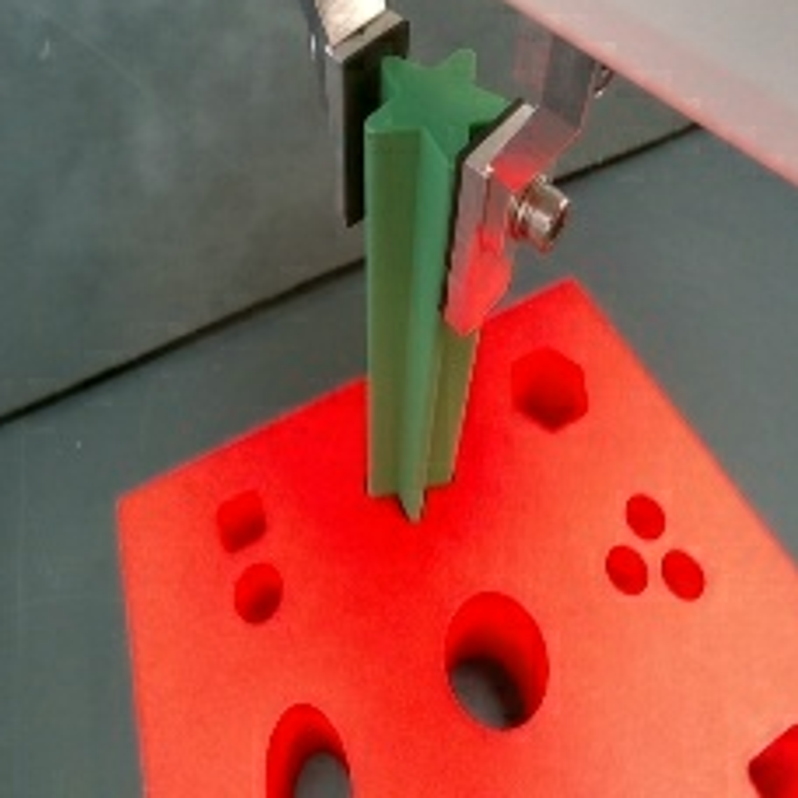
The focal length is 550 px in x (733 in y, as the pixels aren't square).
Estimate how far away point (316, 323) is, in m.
0.344
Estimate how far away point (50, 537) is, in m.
0.279
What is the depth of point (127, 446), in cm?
30.5
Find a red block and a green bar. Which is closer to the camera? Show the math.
Red block: at (365, 656), depth ≈ 19.2 cm
Green bar: at (411, 309), depth ≈ 15.9 cm
Comparison: 15.9 < 19.2
Closer to the camera: green bar
